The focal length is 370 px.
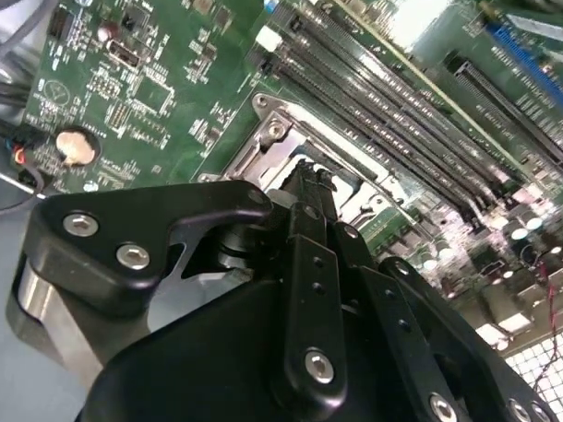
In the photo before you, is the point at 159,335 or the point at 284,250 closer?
the point at 159,335

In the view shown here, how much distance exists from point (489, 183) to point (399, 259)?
0.338 feet

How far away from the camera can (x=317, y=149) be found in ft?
0.613

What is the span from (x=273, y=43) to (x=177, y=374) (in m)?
0.128

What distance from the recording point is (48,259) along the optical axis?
0.216 ft

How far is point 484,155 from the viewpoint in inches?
7.24

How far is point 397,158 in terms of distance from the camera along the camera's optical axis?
0.613 feet

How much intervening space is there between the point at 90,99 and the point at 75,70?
15 millimetres

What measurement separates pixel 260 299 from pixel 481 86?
0.140 meters

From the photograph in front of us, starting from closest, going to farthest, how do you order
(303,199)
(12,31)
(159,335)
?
(159,335) < (303,199) < (12,31)

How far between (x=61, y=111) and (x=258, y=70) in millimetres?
109

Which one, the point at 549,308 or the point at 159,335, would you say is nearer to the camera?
the point at 159,335

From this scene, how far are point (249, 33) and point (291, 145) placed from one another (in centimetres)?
5.4

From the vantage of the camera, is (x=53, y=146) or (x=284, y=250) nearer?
(x=284, y=250)

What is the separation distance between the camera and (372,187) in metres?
0.196

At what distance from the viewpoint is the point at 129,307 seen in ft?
0.225

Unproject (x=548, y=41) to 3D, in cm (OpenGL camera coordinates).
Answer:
(8.5, 5.4, -11.5)

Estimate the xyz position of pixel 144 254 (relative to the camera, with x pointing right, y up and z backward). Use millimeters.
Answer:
(-27, -9, -72)

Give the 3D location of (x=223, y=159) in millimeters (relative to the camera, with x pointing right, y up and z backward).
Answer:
(-31, 28, -197)

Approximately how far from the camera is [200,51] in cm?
16.4

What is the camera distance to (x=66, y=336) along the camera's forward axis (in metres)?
0.067

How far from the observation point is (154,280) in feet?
0.226

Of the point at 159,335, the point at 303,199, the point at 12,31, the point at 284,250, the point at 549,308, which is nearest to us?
the point at 159,335
